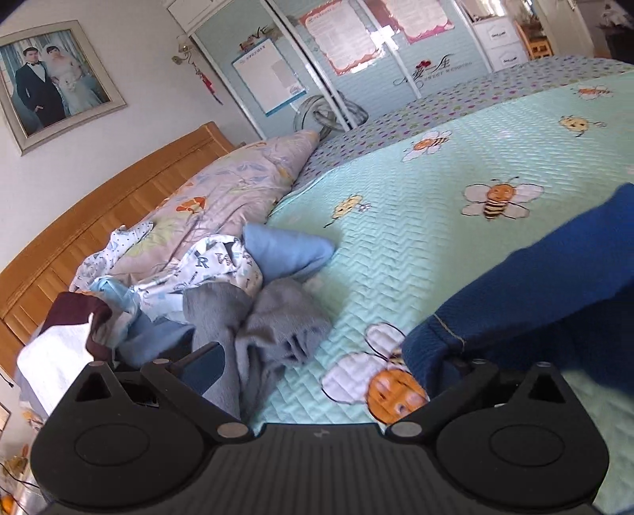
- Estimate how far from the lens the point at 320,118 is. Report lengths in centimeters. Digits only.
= 223.3
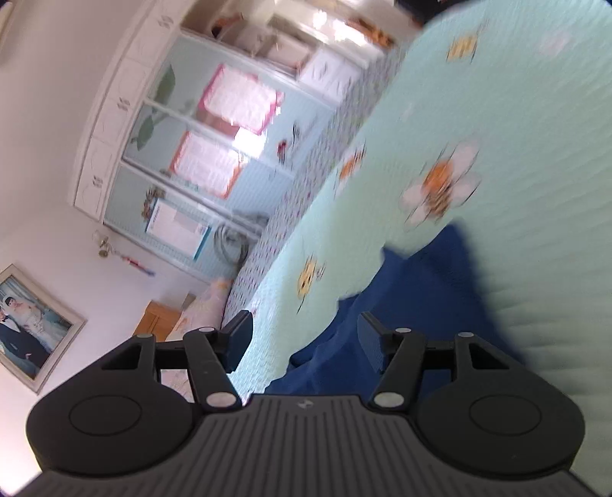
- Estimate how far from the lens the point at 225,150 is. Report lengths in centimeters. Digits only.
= 232.2
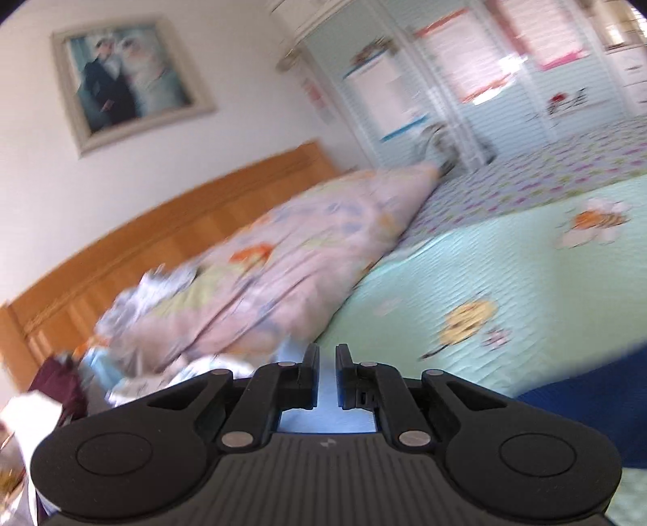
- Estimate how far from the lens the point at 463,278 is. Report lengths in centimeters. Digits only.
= 45.0
